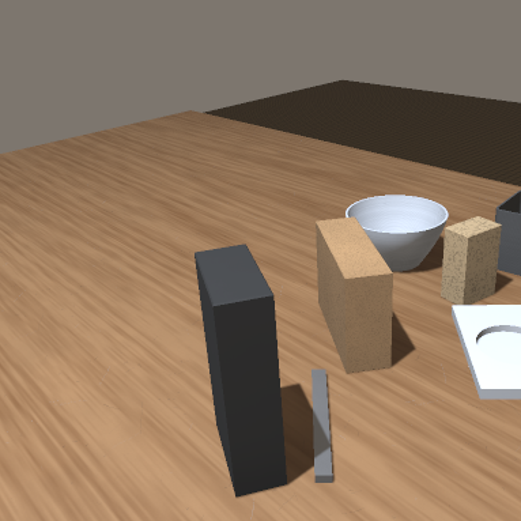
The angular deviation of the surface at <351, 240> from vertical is 90°.
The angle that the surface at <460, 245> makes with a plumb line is 0°.
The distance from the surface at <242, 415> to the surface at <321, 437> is 3 inches.
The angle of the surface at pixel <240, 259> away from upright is 90°.
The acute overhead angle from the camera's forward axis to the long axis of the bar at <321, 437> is 5°.
